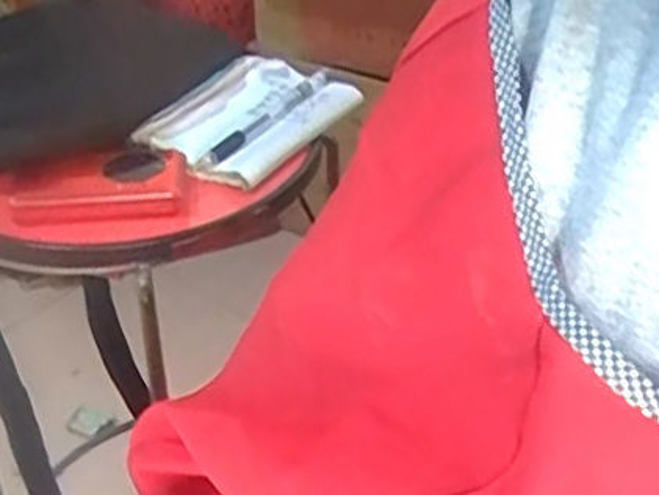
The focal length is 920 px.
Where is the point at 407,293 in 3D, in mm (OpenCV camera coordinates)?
(28, 17, 332)

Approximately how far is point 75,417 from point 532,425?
2.961 ft

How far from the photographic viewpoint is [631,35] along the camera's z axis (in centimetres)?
26.3

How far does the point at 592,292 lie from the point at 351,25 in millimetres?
890

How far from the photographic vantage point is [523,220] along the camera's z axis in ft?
0.932

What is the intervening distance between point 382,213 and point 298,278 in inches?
3.06

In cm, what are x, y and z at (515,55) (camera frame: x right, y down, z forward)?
(5.9, -6.1, 29.6)

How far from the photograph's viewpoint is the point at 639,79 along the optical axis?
0.853 feet

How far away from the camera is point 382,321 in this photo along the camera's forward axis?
0.347 meters

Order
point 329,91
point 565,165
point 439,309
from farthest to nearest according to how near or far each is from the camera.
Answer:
point 329,91, point 439,309, point 565,165

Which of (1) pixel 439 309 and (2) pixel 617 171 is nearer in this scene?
(2) pixel 617 171

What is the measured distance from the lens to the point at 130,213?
575mm

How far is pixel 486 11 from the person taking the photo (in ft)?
0.994

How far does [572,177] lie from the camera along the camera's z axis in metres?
0.281

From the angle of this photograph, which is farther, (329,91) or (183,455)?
(329,91)

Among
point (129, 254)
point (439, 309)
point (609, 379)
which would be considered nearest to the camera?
point (609, 379)

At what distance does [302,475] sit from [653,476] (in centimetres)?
11.2

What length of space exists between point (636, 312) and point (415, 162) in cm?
9.9

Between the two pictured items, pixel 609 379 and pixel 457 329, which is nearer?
pixel 609 379

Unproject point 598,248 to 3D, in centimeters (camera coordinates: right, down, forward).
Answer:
(7.9, 0.0, 27.5)

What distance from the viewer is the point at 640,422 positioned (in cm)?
25.0

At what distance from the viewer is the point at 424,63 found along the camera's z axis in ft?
1.111

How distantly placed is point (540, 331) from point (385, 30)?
0.911m
